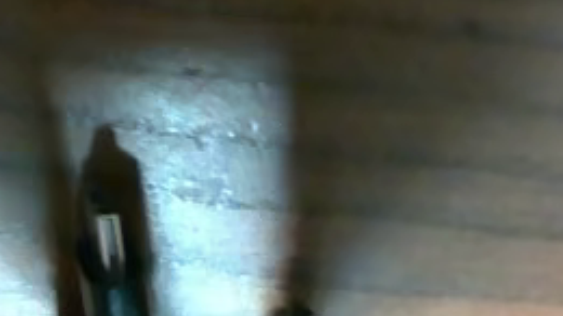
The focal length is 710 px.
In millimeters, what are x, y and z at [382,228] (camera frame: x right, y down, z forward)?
(11, 8, 88)

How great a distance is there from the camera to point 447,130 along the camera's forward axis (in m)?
0.079

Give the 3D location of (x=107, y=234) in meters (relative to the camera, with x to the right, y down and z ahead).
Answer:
(-0.020, 0.009, 0.079)

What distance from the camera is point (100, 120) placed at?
0.234 ft

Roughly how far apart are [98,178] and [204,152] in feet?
0.040

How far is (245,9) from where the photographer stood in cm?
6.6

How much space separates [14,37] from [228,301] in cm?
4.6

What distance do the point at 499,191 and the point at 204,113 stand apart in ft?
0.118

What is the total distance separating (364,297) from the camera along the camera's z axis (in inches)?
3.76

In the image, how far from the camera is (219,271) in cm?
8.9

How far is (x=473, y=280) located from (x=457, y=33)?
0.124 ft

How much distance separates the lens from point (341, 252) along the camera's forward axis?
0.293 feet

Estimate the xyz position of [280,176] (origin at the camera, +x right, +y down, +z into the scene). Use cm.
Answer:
(0.0, 0.2, 8.0)

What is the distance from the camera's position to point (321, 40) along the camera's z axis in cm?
7.0

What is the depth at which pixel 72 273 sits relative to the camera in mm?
86

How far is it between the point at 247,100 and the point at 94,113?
16 mm

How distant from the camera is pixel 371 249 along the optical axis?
0.090 meters
